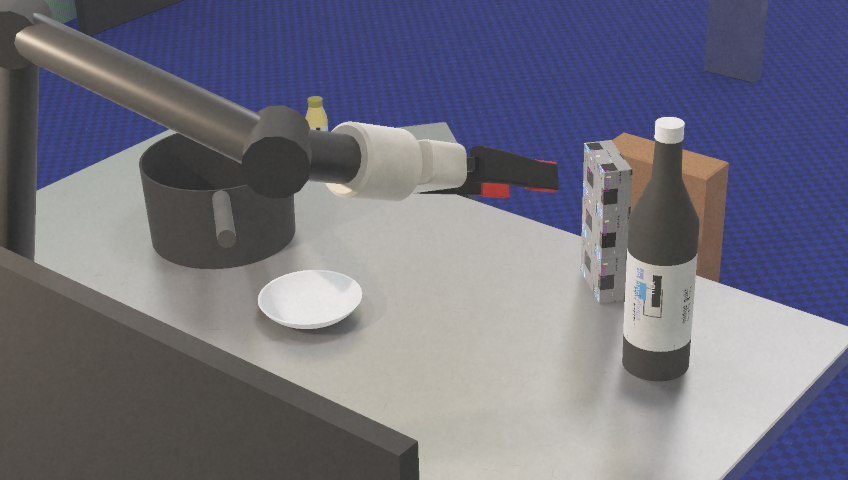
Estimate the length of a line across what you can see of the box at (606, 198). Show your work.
True span ≈ 19.9 cm
Edges: (604, 303), (608, 140)
Span in the image = √((608 − 604)² + (303 − 140)²) = 163 px
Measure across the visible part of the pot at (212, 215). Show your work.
True span ≈ 19.9 cm
Edges: (142, 182), (281, 248)
Span in the image = √((281 − 142)² + (248 − 182)²) = 154 px
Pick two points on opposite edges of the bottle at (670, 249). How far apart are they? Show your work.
True span ≈ 7.5 cm
Edges: (627, 246), (697, 251)
Span in the image = √((697 − 627)² + (251 − 246)²) = 70 px
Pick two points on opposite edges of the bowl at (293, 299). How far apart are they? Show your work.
True span ≈ 12.4 cm
Edges: (258, 299), (360, 299)
Span in the image = 360 − 258 = 102 px
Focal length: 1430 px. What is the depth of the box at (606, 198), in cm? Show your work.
Distance = focal length × true span / span in the image = 1430 × 19.9 / 163 = 174.6 cm
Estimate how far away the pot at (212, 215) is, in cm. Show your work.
Distance = focal length × true span / span in the image = 1430 × 19.9 / 154 = 184.8 cm
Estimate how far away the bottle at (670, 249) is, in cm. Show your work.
Distance = focal length × true span / span in the image = 1430 × 7.5 / 70 = 153.2 cm
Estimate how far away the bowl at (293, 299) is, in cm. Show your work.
Distance = focal length × true span / span in the image = 1430 × 12.4 / 102 = 173.8 cm
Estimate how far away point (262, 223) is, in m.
1.851
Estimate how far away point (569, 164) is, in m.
3.895
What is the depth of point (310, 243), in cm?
191.2
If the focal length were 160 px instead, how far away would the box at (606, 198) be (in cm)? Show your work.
Distance = focal length × true span / span in the image = 160 × 19.9 / 163 = 19.5 cm
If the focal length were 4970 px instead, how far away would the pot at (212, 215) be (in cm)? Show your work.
Distance = focal length × true span / span in the image = 4970 × 19.9 / 154 = 642.2 cm
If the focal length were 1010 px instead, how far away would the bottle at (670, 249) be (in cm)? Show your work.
Distance = focal length × true span / span in the image = 1010 × 7.5 / 70 = 108.2 cm
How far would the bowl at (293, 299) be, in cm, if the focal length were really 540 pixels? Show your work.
Distance = focal length × true span / span in the image = 540 × 12.4 / 102 = 65.6 cm
